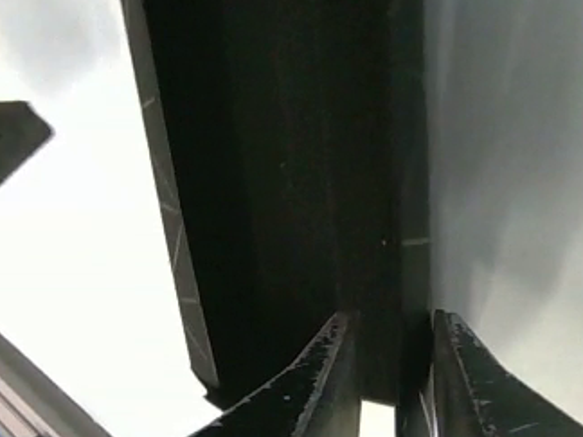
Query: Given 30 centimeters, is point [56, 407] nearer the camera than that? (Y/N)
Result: N
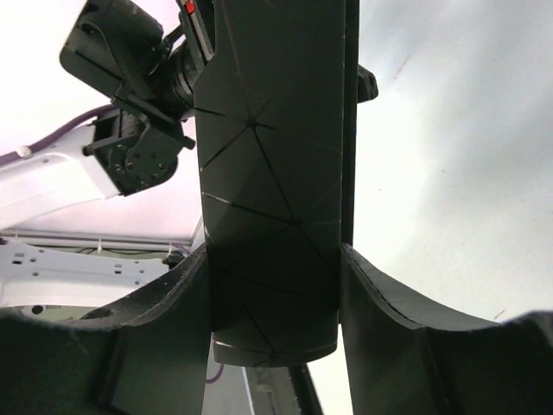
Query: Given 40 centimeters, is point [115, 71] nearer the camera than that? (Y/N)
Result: Y
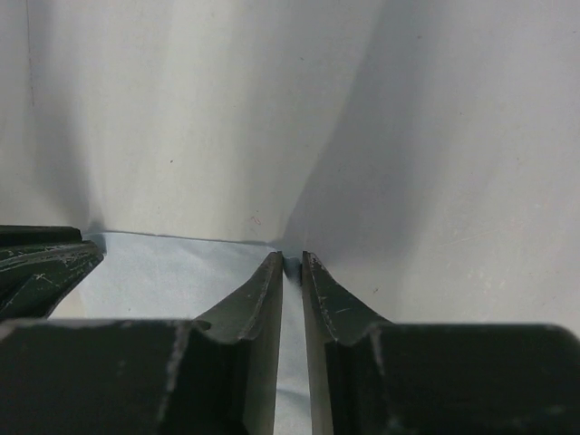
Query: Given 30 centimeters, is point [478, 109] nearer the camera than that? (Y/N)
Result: Y
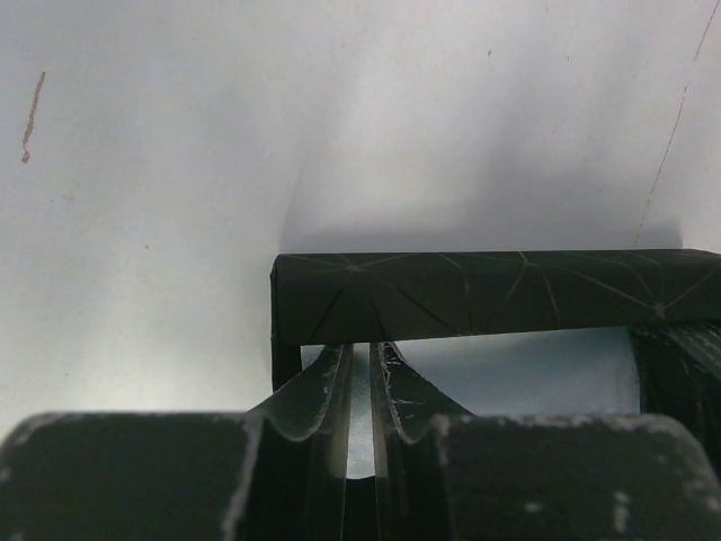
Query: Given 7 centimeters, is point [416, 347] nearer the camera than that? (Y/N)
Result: N
